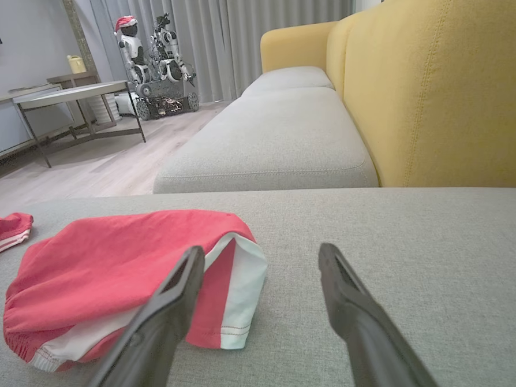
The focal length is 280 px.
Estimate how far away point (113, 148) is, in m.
2.284
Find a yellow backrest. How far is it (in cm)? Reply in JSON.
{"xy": [473, 73], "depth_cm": 44.1}
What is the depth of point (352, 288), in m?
0.085
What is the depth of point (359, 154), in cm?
67.5
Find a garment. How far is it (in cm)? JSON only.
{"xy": [93, 270], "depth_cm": 23.9}
